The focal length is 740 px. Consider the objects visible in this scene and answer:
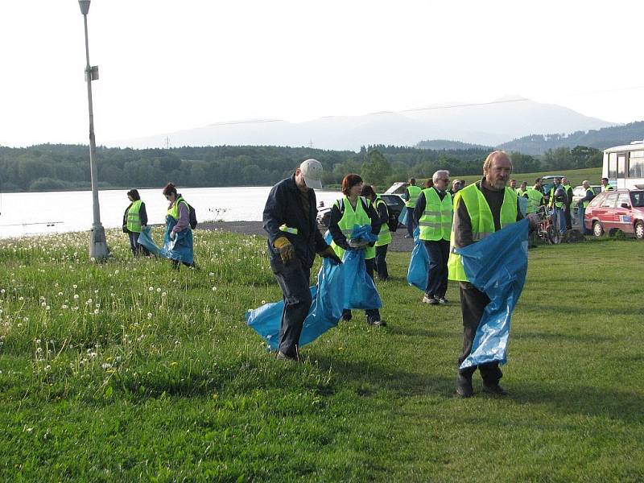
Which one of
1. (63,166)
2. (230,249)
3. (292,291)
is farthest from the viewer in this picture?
(63,166)

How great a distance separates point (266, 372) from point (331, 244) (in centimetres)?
443

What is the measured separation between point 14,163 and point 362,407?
7386 cm

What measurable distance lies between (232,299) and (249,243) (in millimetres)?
9396

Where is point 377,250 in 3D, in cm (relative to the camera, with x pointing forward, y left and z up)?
(1453, -108, -18)

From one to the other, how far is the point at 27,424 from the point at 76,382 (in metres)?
0.93

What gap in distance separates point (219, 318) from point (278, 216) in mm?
2573

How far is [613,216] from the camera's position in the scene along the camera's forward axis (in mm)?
25234

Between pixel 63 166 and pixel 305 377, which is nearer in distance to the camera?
pixel 305 377

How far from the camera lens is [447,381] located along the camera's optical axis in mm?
7141

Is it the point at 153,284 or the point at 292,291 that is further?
the point at 153,284

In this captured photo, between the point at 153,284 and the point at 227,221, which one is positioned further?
the point at 227,221

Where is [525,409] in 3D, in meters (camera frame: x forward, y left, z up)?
(6.17, -1.69, -1.39)

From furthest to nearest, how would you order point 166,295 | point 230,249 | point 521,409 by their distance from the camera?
point 230,249, point 166,295, point 521,409

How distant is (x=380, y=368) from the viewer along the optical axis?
7.67 meters

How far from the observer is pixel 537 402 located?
6379mm

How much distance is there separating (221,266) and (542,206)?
45.0ft

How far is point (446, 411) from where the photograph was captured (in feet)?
20.4

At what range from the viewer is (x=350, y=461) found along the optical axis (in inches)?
195

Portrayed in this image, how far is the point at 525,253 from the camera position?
6.75 meters

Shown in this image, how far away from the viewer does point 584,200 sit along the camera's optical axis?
28844mm

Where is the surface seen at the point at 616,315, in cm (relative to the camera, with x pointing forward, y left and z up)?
(1041, -411, -103)

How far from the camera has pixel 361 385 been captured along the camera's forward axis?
6.97m
